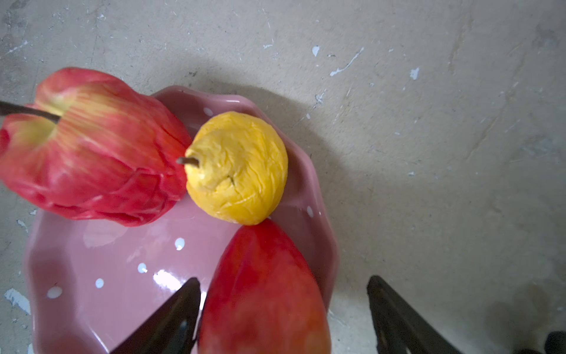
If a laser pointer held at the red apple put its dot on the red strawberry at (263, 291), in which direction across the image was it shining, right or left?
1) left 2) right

2) right

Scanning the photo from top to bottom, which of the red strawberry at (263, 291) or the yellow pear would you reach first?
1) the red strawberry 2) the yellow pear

2) the yellow pear

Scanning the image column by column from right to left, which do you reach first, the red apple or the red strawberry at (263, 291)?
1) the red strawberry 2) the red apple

1) the red strawberry

